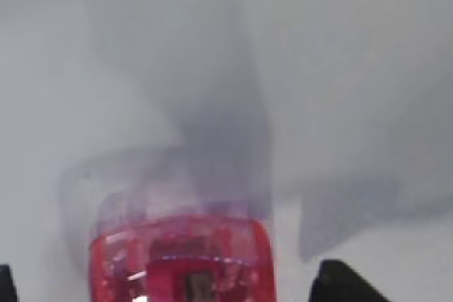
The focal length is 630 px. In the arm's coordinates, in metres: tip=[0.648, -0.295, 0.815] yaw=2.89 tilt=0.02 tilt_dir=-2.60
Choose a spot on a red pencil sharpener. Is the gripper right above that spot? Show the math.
Red pencil sharpener: pixel (181, 283)
Spot straight below the gripper: (161, 277)
Error right in the picture ≈ 0.004 m
Error up in the picture ≈ -0.002 m
Picture right, in the arm's axes = (cos(yaw), sin(yaw)) = (cos(2.89), sin(2.89)) = (-0.969, 0.249)
Picture up, in the arm's axes = (-sin(yaw), cos(yaw)) = (-0.249, -0.969)
Move = error right × picture right + error up × picture up = 0.004 × (-0.969, 0.249) + (-0.002) × (-0.249, -0.969) = (-0.003, 0.003) m
New position = tip + move = (0.648, -0.295) + (-0.003, 0.003) = (0.645, -0.292) m
Distance to move = √((-0.003)² + 0.003²) = 0.004 m
Lined up (within 0.02 m)? 0.004 < 0.02, so yes
